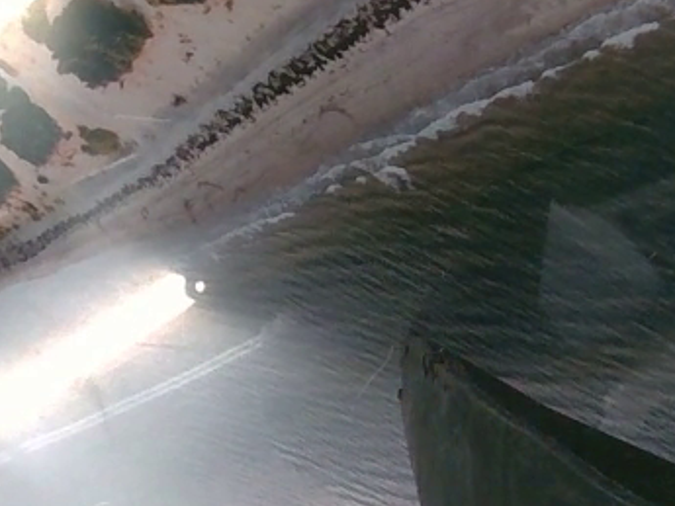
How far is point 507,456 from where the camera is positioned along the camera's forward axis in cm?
10.4

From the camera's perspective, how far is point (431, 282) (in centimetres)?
15.4

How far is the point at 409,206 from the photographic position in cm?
14.8

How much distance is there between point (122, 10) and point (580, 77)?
7.3 cm

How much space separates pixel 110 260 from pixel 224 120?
0.035 metres

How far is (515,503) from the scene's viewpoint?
4.02 inches

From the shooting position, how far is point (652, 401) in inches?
6.43

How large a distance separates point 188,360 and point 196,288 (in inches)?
0.62

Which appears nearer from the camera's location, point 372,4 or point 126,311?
point 372,4

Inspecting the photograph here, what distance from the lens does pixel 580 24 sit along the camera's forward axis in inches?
5.34

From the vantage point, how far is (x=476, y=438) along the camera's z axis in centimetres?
11.4

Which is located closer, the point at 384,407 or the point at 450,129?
the point at 450,129

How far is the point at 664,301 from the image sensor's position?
155 millimetres

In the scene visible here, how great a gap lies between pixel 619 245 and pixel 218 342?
0.234ft

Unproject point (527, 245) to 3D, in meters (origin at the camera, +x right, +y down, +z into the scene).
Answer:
(0.031, -0.001, 0.151)

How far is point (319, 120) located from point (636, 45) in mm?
48

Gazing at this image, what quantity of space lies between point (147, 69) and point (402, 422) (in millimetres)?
82

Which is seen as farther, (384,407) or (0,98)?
(384,407)

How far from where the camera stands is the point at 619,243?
0.495 feet

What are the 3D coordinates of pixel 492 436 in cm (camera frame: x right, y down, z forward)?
(1.8, 2.3, 10.9)

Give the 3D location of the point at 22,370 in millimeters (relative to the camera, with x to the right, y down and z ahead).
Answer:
(-63, 24, 163)
